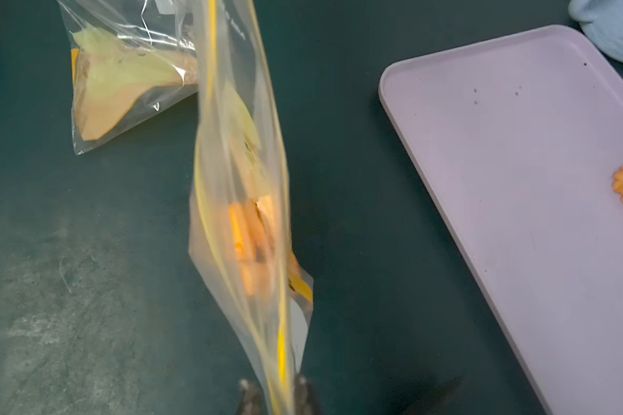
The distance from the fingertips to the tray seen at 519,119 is 39 cm.
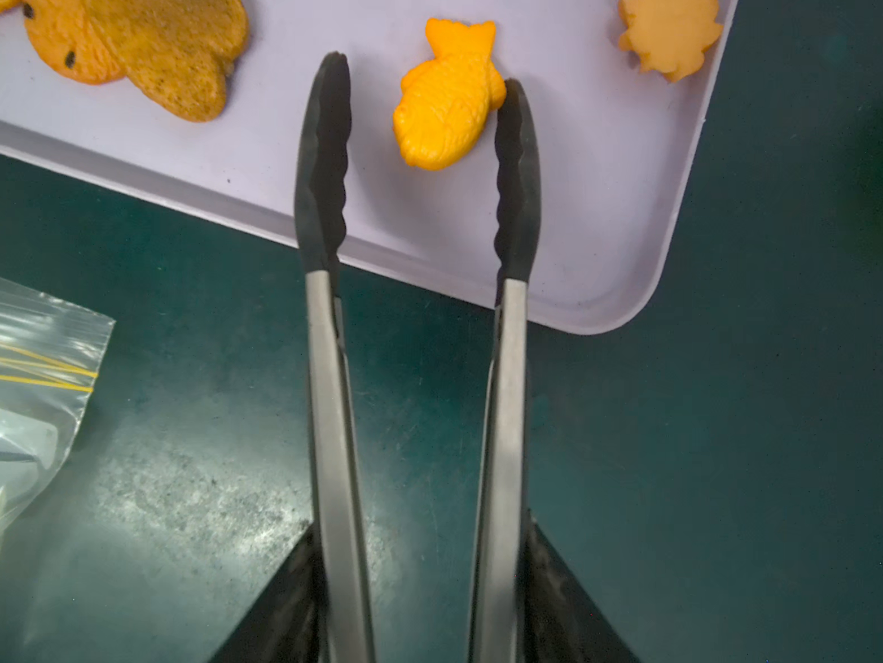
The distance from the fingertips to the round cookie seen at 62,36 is 21 cm.
